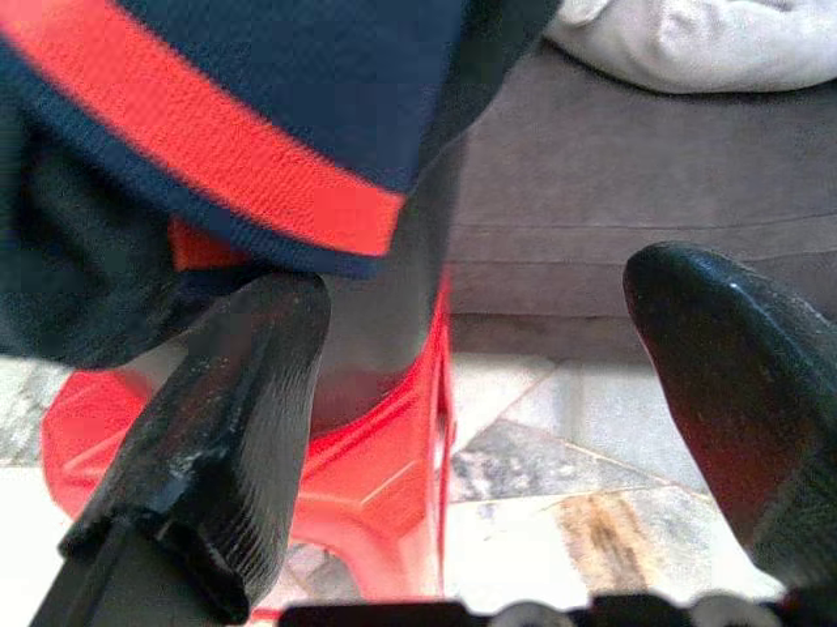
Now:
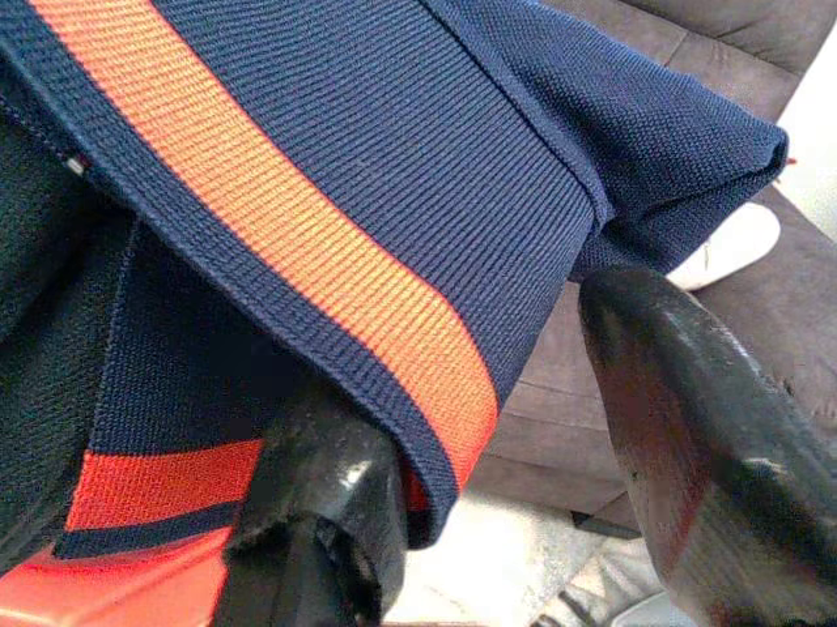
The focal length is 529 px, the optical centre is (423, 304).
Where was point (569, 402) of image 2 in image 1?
[715, 239]
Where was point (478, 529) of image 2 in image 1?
[646, 402]
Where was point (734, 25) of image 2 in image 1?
out of view
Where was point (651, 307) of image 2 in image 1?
on the gripper
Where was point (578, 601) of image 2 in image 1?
hidden
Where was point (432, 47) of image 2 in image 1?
out of view
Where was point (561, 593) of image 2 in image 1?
hidden
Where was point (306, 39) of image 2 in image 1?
out of view
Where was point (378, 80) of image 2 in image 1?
out of view
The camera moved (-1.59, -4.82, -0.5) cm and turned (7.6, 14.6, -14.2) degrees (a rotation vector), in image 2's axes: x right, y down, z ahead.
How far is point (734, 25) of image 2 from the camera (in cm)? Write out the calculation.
Match in image 1: out of view, so can't triangulate
Estimated depth: about 89.7 cm
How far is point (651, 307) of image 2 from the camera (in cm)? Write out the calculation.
Match in image 1: it moves with the camera, so can't triangulate
Estimated depth: about 7.2 cm
